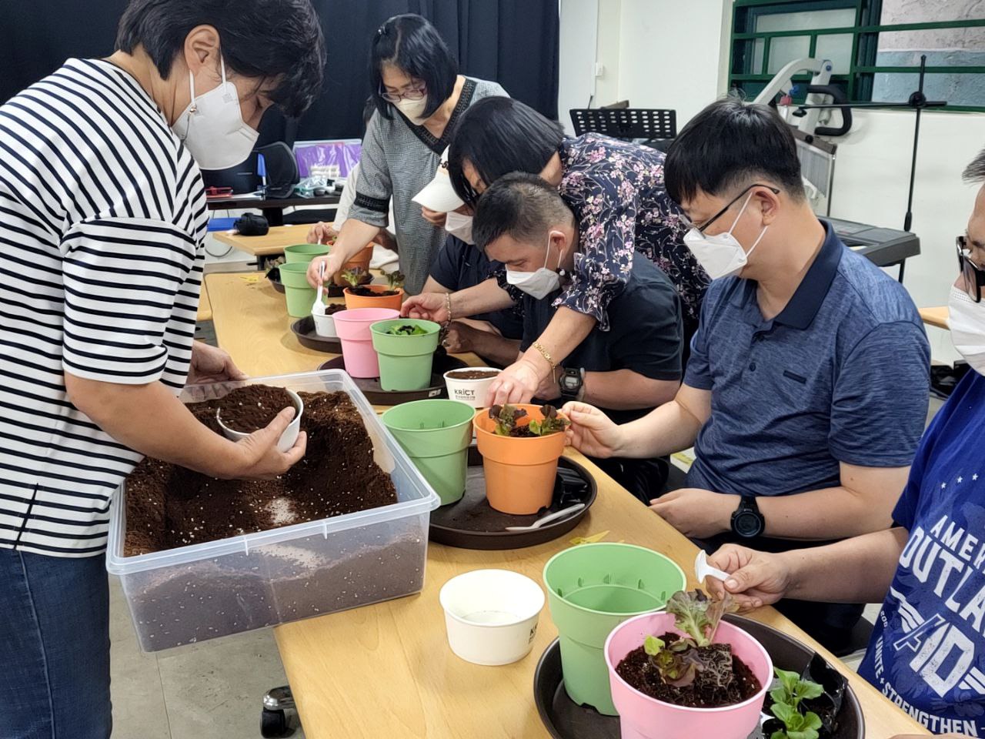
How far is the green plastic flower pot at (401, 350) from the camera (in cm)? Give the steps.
Opposite edges: (405, 318), (405, 391)
Physical size ≈ 15.8 cm
Size in the image = 391 - 318 = 73 px
Focal length ≈ 800 px
Depth = focal length · physical size / size in the image = 800 · 15.8 / 73 = 173.2 cm
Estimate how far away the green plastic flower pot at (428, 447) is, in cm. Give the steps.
Opposite edges: (440, 399), (440, 505)
Physical size ≈ 16.9 cm
Size in the image = 505 - 399 = 106 px
Depth = focal length · physical size / size in the image = 800 · 16.9 / 106 = 127.5 cm
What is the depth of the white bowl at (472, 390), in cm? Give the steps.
Opposite edges: (444, 373), (499, 373)
Physical size ≈ 11.1 cm
Size in the image = 499 - 444 = 55 px
Depth = focal length · physical size / size in the image = 800 · 11.1 / 55 = 161.5 cm
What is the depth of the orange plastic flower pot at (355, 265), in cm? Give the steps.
Opposite edges: (331, 281), (374, 246)
Physical size ≈ 18.7 cm
Size in the image = √((374 - 331)² + (281 - 246)²) = 55 px
Depth = focal length · physical size / size in the image = 800 · 18.7 / 55 = 272.0 cm
